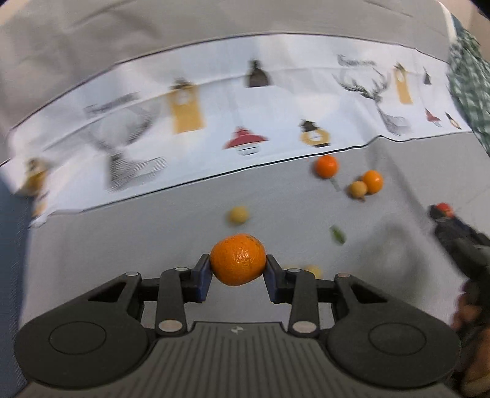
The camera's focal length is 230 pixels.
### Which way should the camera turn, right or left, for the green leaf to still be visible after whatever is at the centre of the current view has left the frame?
right

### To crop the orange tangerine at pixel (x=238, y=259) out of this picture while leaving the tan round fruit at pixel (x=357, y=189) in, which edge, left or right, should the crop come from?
left

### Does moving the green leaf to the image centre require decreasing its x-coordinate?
yes

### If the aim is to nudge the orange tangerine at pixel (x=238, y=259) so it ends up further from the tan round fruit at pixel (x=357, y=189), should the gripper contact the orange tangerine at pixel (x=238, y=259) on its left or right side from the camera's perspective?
right

